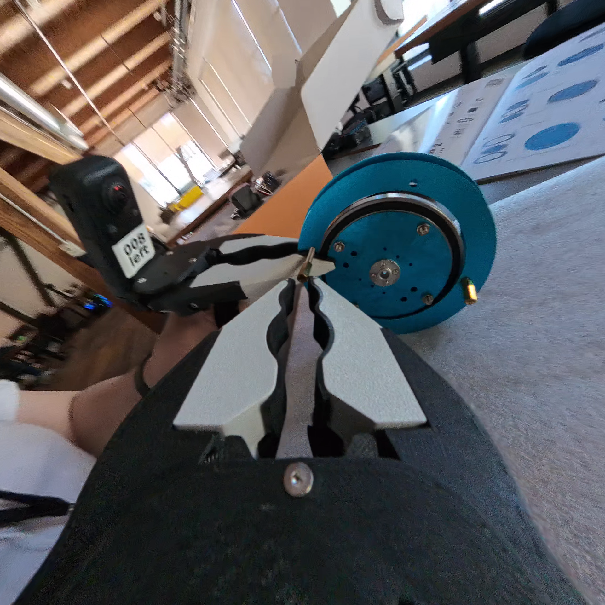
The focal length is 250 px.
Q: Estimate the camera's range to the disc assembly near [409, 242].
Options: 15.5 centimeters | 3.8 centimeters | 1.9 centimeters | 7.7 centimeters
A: 15.5 centimeters
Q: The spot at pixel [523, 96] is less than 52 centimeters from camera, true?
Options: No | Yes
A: Yes
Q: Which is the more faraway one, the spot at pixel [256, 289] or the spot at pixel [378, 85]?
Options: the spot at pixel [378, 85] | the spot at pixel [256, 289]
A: the spot at pixel [378, 85]
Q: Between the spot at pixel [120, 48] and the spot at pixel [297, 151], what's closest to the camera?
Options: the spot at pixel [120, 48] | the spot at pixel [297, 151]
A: the spot at pixel [297, 151]
